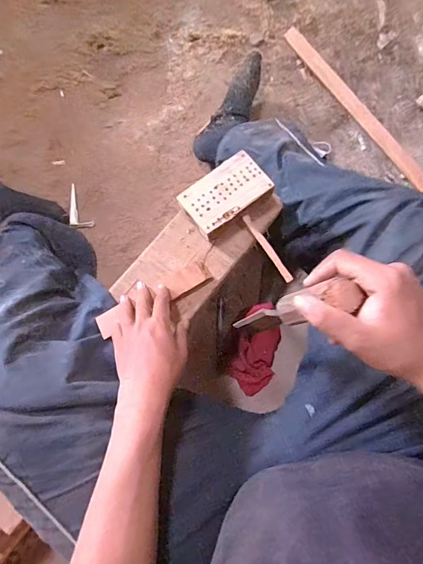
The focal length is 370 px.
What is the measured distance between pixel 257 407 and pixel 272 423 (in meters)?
0.27

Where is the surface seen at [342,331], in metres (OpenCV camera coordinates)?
(0.104, 0.039, 0.292)

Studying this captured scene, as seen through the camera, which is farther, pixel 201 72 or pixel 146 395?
pixel 201 72

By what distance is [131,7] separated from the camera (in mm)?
952

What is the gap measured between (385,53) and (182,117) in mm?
537

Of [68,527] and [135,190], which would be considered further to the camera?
[135,190]

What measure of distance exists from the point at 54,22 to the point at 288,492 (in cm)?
117.4

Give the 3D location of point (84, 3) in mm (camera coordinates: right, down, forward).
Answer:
(-336, -738, 980)

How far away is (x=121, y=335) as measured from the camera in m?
0.47

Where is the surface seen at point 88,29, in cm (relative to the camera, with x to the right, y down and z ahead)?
(-31.4, -64.6, 94.6)

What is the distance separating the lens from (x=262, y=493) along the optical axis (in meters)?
0.36

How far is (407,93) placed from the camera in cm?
88.5

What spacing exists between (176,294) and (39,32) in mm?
875

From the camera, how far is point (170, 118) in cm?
86.7

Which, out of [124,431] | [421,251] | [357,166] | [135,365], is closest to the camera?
[124,431]

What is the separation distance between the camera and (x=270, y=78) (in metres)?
0.89

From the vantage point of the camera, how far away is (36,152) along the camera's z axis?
859mm

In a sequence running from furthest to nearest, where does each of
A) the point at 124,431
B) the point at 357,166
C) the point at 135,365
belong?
the point at 357,166 → the point at 135,365 → the point at 124,431

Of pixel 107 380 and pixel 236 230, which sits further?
pixel 236 230

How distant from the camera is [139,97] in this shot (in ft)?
2.92

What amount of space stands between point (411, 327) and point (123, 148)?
0.76 meters

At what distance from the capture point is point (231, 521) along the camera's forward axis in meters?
0.36

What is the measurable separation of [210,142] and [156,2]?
47.4 cm
